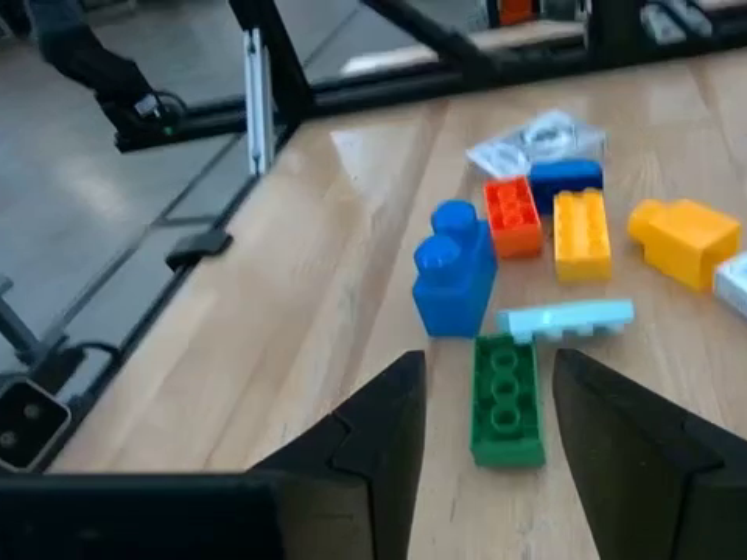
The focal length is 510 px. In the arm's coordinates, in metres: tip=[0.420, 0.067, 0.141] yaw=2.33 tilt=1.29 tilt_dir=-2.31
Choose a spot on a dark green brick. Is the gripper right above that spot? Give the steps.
Dark green brick: pixel (506, 400)
Where the gripper would land: below the image
Gap right in the image: about -0.006 m
Gap up in the image: about 0.076 m
Image right, in the arm's axes = (cos(yaw), sin(yaw)) = (cos(2.33), sin(2.33)) = (-0.688, 0.725)
Image up, in the arm's axes = (-sin(yaw), cos(yaw)) = (-0.725, -0.688)
Move = gap right * image right + gap up * image up = -0.006 * (-0.688, 0.725) + 0.076 * (-0.725, -0.688) = (-0.051, -0.057) m
Goal = tip + move = (0.420, 0.067) + (-0.051, -0.057) = (0.369, 0.010) m
Distance to move = sqrt((-0.051)^2 + (-0.057)^2) = 0.076 m
Lined up (within 0.02 m)? 0.076 >= 0.02, so no
